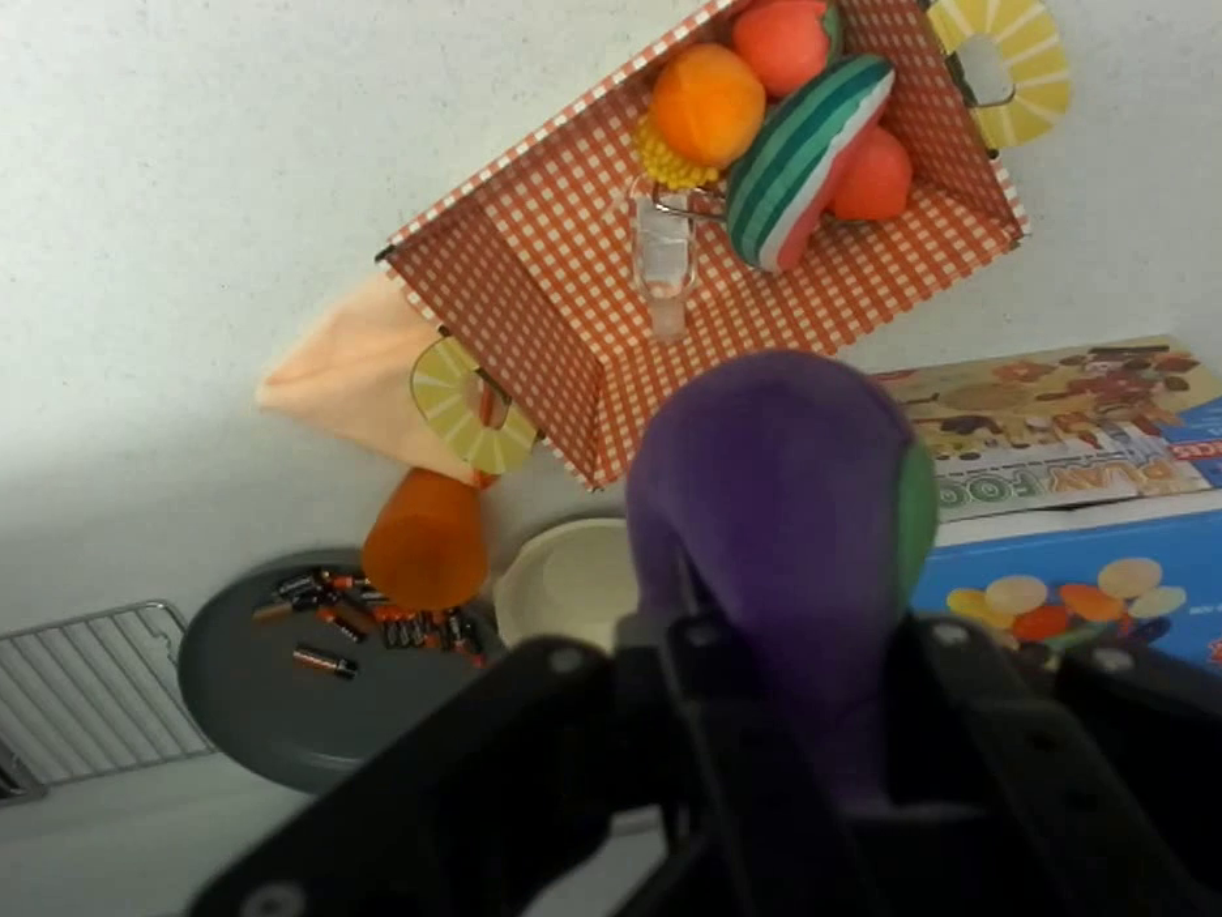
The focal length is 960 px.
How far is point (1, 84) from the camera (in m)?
0.52
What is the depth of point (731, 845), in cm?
8.2
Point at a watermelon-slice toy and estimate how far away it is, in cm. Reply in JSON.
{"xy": [800, 157], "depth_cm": 46.0}
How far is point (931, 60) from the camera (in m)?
0.42
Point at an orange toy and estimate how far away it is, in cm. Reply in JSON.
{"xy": [708, 106], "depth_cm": 45.5}
